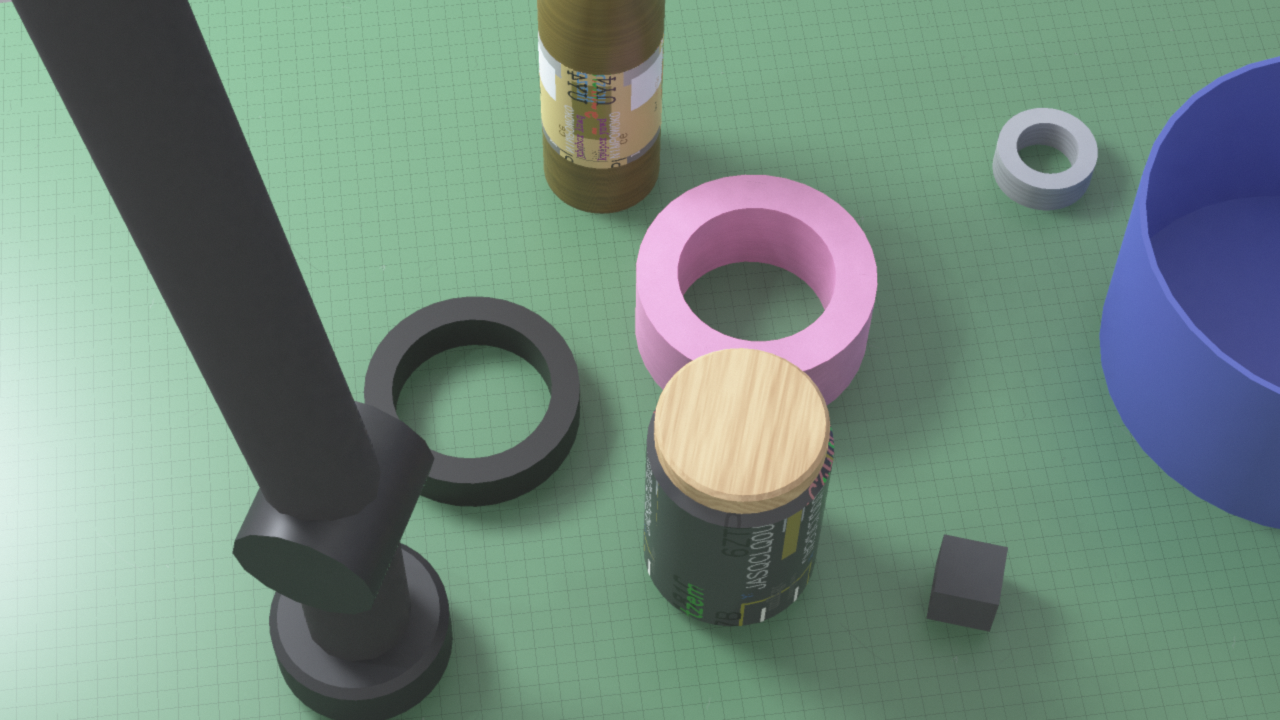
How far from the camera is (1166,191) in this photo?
1.145 meters

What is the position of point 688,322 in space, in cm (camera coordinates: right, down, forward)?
(2.3, -1.8, 109.8)

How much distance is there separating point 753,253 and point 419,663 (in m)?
0.281

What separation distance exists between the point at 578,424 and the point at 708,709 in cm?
15.7

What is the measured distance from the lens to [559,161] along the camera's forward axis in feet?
3.810

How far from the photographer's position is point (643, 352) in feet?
3.724

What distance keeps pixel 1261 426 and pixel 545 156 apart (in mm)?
379

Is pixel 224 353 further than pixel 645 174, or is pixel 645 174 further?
pixel 645 174

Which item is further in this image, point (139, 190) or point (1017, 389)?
point (1017, 389)

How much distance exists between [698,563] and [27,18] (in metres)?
0.442

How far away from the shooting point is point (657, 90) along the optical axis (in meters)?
1.126

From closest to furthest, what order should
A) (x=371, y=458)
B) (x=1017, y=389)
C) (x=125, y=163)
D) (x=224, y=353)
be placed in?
1. (x=125, y=163)
2. (x=224, y=353)
3. (x=371, y=458)
4. (x=1017, y=389)

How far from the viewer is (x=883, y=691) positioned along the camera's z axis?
105.5 centimetres

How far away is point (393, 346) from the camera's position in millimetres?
1117

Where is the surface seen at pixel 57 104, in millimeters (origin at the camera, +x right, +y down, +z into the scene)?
(-305, -134, 1217)

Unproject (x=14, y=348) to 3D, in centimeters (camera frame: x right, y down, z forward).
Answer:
(-30.7, -0.6, 114.2)

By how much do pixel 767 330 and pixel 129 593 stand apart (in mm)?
332

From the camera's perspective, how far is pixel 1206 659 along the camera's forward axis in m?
1.065

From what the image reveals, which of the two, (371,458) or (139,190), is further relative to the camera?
(371,458)

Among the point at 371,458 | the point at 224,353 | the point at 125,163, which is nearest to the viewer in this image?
the point at 125,163

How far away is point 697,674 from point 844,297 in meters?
0.193

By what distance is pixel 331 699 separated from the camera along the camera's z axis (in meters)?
1.020

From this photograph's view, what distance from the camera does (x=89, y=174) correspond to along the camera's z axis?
1195mm
